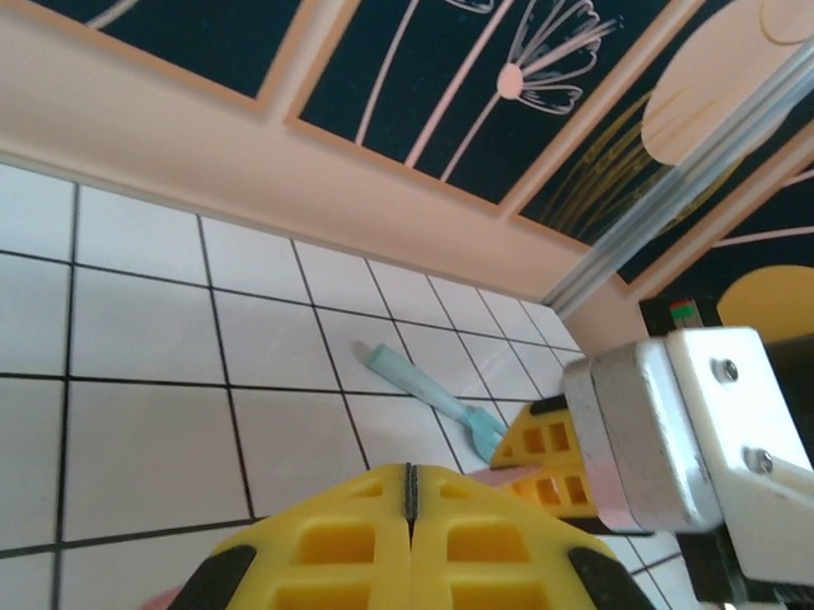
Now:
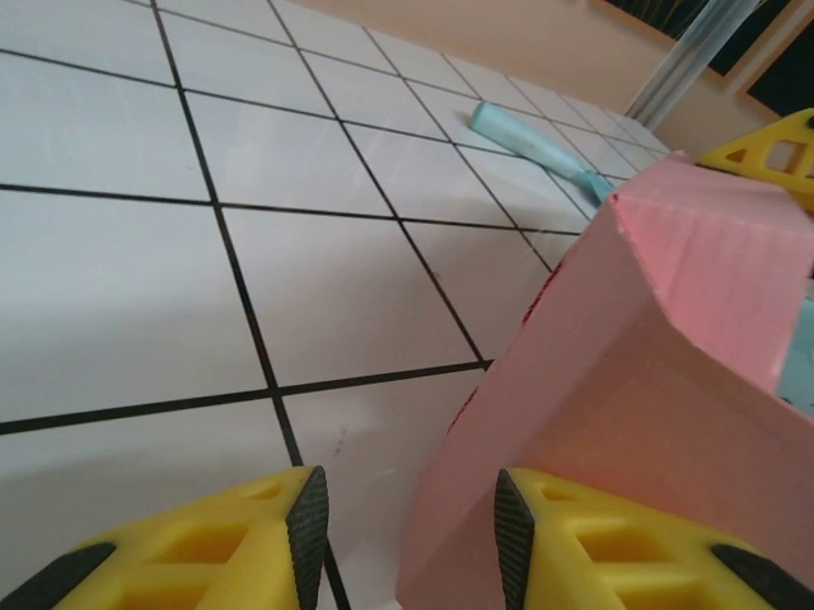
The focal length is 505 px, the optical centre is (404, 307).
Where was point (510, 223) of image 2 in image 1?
hidden
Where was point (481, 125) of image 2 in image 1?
[378, 366]
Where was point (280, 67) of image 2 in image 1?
[185, 323]
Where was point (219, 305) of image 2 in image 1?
out of view
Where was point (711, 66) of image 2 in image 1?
[619, 273]
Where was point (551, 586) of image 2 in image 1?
on the gripper
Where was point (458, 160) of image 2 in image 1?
[341, 415]
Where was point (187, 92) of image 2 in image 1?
[74, 383]
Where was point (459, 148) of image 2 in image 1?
[348, 397]
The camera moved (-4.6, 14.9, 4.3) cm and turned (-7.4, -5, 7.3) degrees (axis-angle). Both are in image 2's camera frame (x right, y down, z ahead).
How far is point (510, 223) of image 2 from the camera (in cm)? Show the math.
In image 1: hidden, so can't triangulate
Estimated depth: about 34.2 cm
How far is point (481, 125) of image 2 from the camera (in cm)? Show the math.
In image 1: (378, 366)
Lens distortion: small
With the camera's turn undone = (378, 366) rotated by (7.4, 5, -7.3) degrees = (426, 301)
Disparity in y = 301 - 125 = 176 px
Pixels from centre = 301 - 307 = -6 px
Depth = (focal length * move down - pixels from centre * move ahead) / disparity = (505 * 14.9 - (-6) * 4.3) / 176 = (7524.5 - (-25.8)) / 176 = 7550.3 / 176 = 42.9 cm
